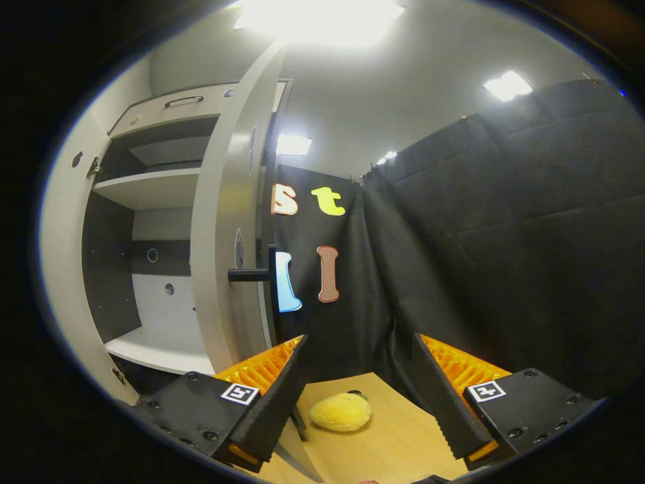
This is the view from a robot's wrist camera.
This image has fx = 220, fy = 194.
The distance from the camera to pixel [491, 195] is 62 centimetres.
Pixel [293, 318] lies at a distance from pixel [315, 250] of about 38 centimetres.
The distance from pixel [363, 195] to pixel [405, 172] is 36 centimetres.
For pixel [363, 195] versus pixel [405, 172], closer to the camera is pixel [405, 172].
